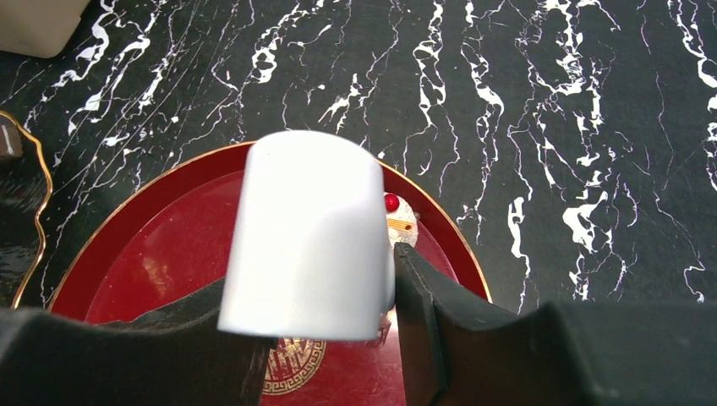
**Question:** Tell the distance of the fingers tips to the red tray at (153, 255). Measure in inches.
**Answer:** Roughly 8in

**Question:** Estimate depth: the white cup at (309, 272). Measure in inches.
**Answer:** Roughly 3in

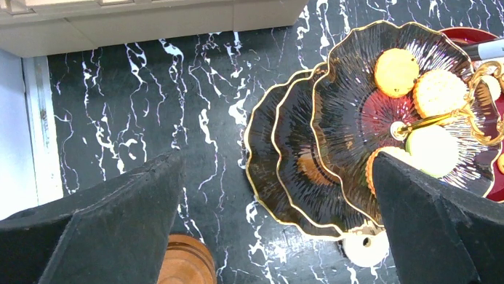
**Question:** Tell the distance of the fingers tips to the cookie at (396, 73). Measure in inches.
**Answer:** Roughly 6in

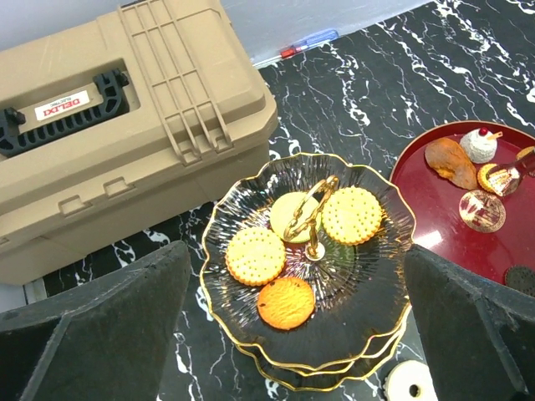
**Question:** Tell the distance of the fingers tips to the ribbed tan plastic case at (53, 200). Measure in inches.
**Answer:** Roughly 14in

